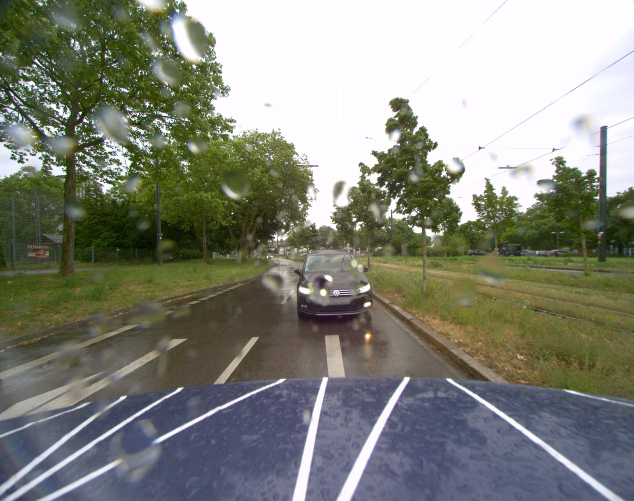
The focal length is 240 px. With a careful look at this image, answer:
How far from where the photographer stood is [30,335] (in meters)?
5.27

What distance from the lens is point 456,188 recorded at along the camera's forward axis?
6598 mm

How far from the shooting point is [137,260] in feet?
80.0

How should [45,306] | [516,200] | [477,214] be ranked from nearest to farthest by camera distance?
[45,306] < [516,200] < [477,214]

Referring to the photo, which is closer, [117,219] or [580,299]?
[580,299]

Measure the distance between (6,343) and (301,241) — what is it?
41.3 meters

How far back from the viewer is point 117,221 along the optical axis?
2252 cm

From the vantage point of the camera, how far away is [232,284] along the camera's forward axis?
43.1ft

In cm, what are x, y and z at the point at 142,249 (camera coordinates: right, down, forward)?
(-1803, -8, 2580)

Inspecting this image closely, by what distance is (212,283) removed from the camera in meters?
12.9

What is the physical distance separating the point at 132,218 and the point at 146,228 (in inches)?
131

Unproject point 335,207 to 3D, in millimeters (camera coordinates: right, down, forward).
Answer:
(1735, -3755, 21404)

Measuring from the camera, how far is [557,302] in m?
6.95

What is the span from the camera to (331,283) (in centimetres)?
557

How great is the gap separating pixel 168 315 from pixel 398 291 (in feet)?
23.4

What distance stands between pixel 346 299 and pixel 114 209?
83.8 feet

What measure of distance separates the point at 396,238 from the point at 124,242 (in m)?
47.5

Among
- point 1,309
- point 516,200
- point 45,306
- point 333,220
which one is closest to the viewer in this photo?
point 1,309

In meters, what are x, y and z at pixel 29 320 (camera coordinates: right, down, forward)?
(-6.74, 1.65, 5.91)

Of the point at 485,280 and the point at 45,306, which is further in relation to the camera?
the point at 485,280

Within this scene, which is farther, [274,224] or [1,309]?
[274,224]

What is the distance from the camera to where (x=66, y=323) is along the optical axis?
6094 millimetres

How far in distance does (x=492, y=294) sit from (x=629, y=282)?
5.43 metres
